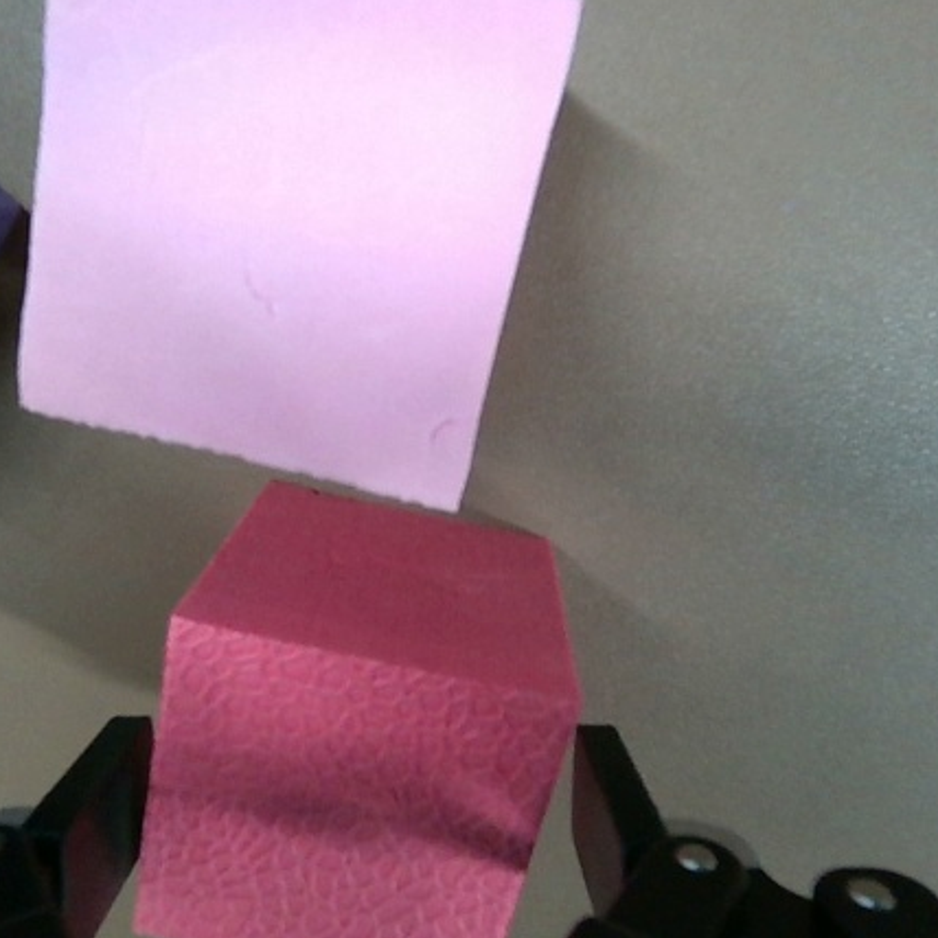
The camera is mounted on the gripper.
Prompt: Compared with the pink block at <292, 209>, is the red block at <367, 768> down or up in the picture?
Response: Down.

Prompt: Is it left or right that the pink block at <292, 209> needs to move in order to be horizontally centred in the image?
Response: Right.

